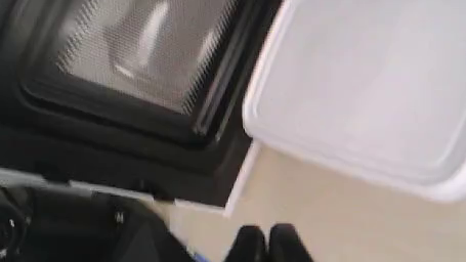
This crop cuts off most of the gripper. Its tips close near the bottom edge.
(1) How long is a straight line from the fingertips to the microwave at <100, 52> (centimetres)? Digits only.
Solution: 28.0
